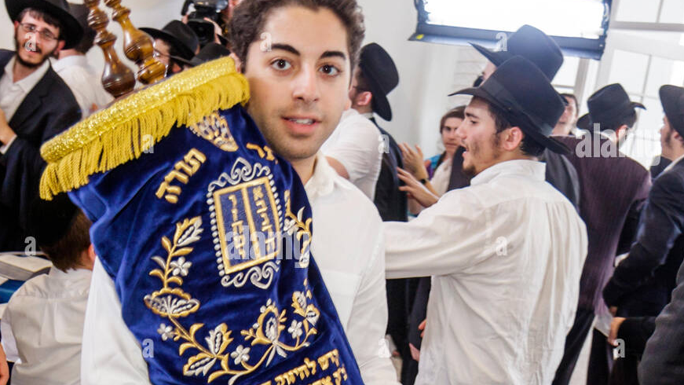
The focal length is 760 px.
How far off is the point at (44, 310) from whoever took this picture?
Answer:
189.8 cm, roughly.
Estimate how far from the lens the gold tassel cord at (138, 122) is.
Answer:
That's 120.0 cm.
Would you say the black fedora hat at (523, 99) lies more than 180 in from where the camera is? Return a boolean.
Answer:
false
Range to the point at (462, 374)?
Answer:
About 204.5 cm.
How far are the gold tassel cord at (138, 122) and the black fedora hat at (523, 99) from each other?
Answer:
That's roughly 131.2 cm.
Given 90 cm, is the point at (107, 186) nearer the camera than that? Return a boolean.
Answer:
false
